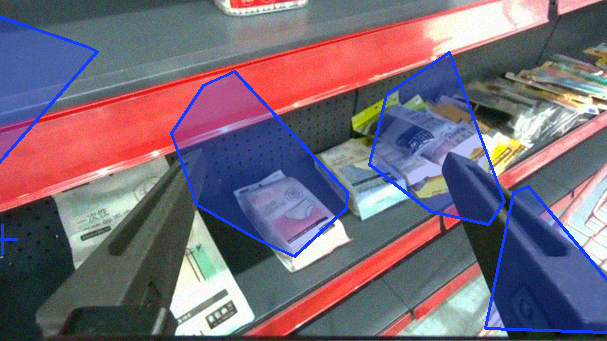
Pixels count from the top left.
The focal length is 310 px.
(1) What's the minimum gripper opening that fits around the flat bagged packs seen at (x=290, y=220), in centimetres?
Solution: 13.0
